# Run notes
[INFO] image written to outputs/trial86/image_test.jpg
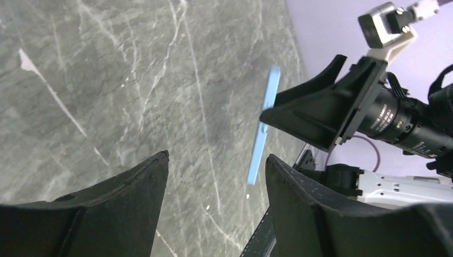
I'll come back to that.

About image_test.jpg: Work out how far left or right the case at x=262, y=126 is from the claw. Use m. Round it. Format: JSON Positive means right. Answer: {"right_m": 0.05}
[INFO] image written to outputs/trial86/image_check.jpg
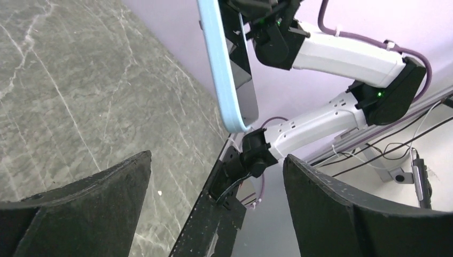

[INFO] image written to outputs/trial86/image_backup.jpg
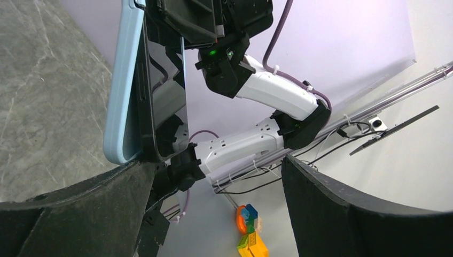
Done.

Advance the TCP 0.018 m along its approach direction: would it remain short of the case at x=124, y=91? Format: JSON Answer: {"answer": false}
